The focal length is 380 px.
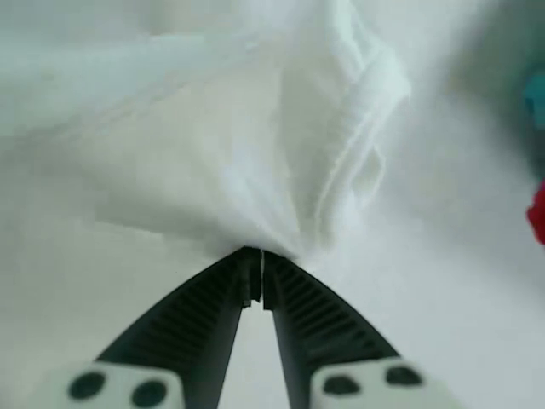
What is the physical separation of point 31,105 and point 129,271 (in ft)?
0.22

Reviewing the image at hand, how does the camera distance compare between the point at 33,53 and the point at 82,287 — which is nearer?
the point at 33,53

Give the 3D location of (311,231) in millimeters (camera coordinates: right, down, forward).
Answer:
(11, 10, 138)

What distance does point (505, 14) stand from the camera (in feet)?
0.36

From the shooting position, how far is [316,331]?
0.09 meters

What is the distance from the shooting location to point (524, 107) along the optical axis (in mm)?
120

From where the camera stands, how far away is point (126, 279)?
0.15 metres

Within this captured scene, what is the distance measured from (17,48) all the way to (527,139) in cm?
16.1

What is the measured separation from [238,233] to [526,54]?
0.11 m

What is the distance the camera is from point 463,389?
0.566 ft

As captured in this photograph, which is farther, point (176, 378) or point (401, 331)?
point (401, 331)

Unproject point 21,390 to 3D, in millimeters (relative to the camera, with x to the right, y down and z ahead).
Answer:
(-122, 88, 180)

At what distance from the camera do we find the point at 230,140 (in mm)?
127

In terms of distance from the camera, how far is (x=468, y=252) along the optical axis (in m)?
0.14

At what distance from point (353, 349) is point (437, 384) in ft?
0.06

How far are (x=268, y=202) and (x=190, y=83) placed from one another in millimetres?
46

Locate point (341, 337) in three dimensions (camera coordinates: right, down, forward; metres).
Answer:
(0.014, 0.031, 0.089)

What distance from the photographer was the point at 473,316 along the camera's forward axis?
6.11 inches

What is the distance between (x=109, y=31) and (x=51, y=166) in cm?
5.1

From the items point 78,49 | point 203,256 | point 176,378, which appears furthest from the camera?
point 203,256

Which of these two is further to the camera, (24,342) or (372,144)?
(24,342)

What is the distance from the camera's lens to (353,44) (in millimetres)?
114

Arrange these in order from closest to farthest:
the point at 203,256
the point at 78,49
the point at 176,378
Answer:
1. the point at 176,378
2. the point at 78,49
3. the point at 203,256
